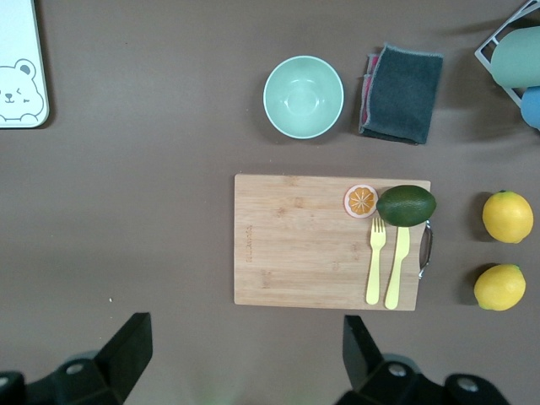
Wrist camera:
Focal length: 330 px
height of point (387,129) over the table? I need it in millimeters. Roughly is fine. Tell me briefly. Its height is 33 mm.
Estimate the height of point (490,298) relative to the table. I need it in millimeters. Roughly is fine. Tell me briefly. It's 47 mm up.
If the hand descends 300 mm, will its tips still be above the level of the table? yes
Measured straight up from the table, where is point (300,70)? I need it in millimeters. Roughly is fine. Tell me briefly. Its height is 32 mm.
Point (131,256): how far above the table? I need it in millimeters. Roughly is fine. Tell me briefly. It's 0 mm up.
